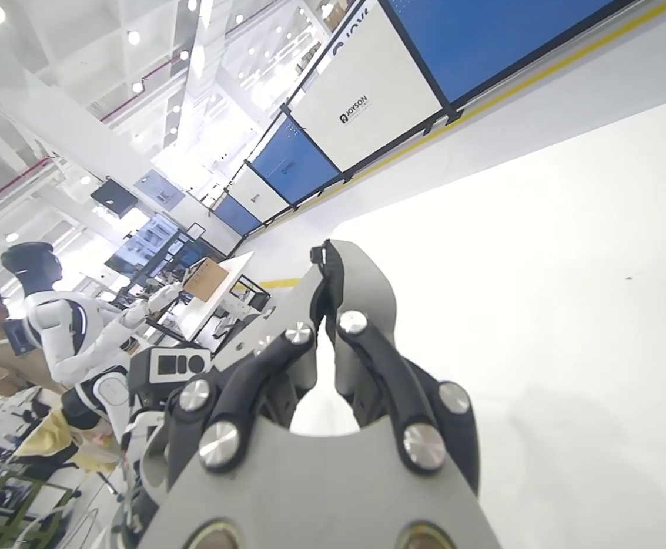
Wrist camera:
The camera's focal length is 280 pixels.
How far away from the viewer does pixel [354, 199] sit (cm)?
255 centimeters

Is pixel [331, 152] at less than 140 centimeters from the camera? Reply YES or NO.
NO

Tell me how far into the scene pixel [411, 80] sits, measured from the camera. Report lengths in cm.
204 centimeters

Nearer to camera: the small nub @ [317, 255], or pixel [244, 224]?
the small nub @ [317, 255]

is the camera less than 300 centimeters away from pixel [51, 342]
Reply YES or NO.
YES

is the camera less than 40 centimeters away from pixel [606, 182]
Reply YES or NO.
YES

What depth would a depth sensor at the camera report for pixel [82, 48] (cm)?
347 centimeters

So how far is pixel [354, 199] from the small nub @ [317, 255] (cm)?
254 centimeters

